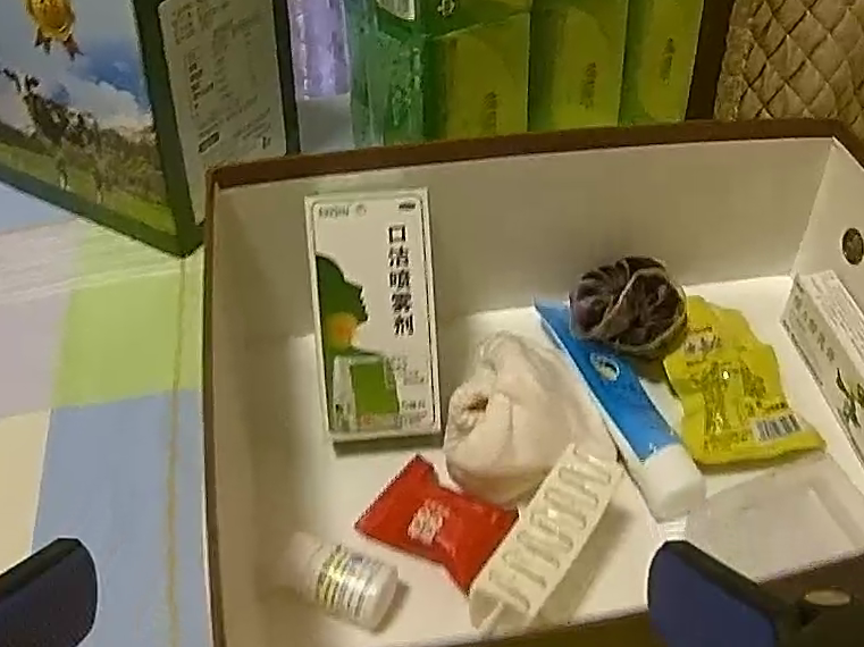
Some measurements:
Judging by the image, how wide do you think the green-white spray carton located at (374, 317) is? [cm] 5.0 centimeters
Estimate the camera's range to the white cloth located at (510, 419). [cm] 35.9 centimeters
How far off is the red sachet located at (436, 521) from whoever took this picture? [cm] 35.6 centimeters
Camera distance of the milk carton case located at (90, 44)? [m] 0.431 meters
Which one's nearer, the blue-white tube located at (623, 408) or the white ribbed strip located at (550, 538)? the white ribbed strip
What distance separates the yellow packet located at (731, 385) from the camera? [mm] 409 millimeters
